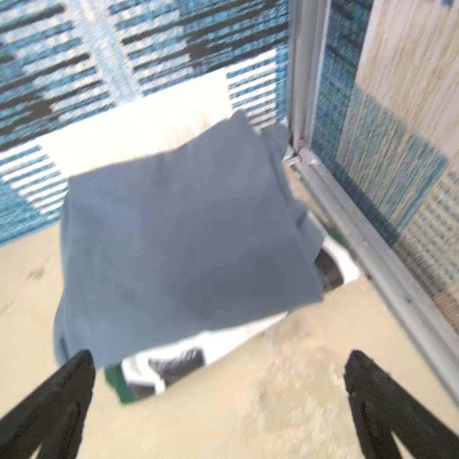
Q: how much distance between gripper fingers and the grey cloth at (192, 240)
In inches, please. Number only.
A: 5.8
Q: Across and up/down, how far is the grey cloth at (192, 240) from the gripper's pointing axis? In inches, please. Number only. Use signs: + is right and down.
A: -0.9, 1.1
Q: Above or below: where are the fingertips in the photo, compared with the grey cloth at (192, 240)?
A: below
